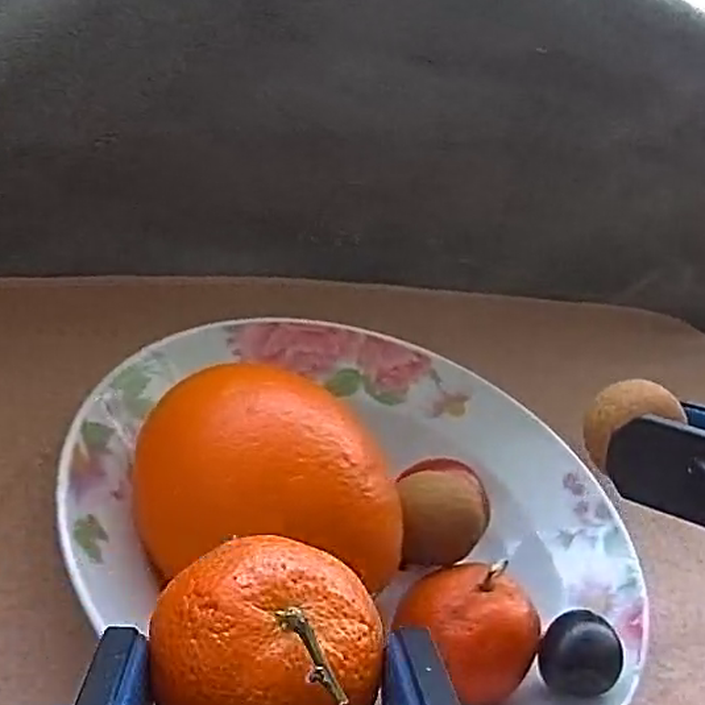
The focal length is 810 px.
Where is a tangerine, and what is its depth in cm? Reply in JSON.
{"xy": [268, 652], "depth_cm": 10.8}
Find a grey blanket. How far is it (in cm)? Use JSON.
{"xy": [86, 66], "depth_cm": 22.6}
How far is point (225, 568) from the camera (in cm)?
11.7
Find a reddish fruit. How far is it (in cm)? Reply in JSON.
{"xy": [439, 506], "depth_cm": 21.7}
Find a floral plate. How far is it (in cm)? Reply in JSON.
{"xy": [562, 542], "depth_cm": 25.6}
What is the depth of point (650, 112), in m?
0.329
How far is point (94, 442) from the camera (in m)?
0.221
